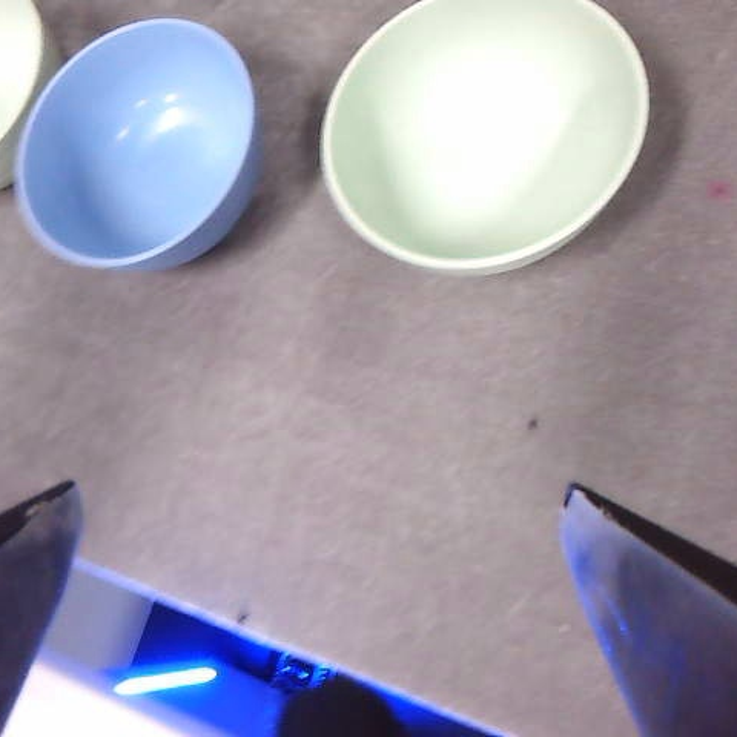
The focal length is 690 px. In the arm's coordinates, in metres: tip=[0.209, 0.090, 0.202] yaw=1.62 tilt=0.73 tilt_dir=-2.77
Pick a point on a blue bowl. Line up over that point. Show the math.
Blue bowl: pixel (138, 142)
Where the gripper would land: (441, 553)
Gap right in the image ≈ -0.166 m
Gap up in the image ≈ 0.235 m
Image right, in the arm's axes = (cos(yaw), sin(yaw)) = (cos(1.62), sin(1.62)) = (-0.049, 0.999)
Image up, in the arm's axes = (-sin(yaw), cos(yaw)) = (-0.999, -0.049)
Move = gap right · image right + gap up · image up = -0.166 · (-0.049, 0.999) + 0.235 · (-0.999, -0.049) = (-0.227, -0.177) m
Goal = tip + move = (0.209, 0.090) + (-0.227, -0.177) = (-0.018, -0.087) m
Distance to move = √((-0.227)² + (-0.177)²) = 0.288 m
Lined up already (within 0.02 m)? 0.288 ≥ 0.02, so no
